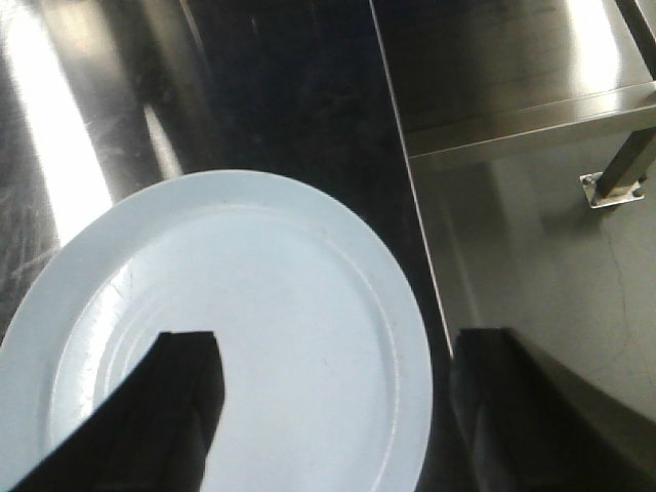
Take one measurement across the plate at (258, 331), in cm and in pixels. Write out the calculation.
Real size ~ 18.5 cm
Endpoints: (8, 331), (423, 331)
Size in the image = 423 - 8 = 415 px
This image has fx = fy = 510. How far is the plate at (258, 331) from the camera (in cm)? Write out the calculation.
Distance from the camera = focal length * real size / size in the image = 510 * 18.5 / 415 = 22.7 cm
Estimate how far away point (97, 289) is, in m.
0.249
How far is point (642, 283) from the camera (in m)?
0.945
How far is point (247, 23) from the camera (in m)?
0.313
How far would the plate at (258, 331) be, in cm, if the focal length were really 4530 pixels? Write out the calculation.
Distance from the camera = focal length * real size / size in the image = 4530 * 18.5 / 415 = 201.9 cm
